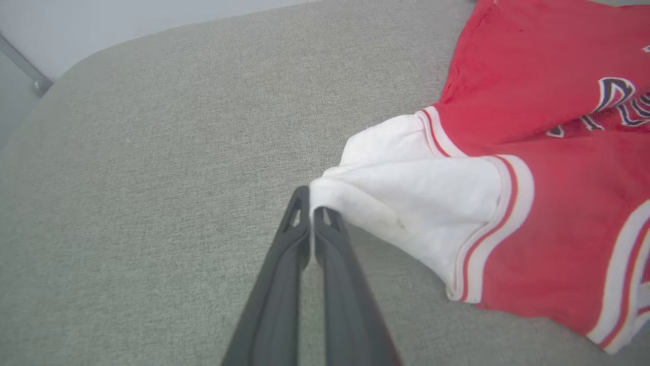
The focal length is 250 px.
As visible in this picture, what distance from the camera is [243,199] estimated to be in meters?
0.173

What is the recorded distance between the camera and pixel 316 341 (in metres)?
0.131

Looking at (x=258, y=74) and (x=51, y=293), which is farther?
(x=258, y=74)

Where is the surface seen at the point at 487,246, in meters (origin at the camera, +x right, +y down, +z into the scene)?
(0.088, 0.039, 0.131)

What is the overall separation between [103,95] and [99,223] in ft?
0.587

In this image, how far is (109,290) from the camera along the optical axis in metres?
0.150

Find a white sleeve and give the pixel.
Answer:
[406, 188]

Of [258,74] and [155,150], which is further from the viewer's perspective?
[258,74]

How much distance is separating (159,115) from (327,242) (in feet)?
0.772

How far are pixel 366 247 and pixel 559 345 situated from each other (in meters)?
0.113

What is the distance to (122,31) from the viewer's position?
20.54 inches

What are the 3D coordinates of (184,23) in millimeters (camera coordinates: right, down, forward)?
(-304, -330, 526)

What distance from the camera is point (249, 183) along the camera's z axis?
0.179m

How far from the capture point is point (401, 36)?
0.869ft

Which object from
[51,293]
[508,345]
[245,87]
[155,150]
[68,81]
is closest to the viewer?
[508,345]

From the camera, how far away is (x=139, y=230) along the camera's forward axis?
0.169 m

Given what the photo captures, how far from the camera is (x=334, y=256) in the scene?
0.072 meters

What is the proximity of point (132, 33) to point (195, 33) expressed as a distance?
1.078 ft
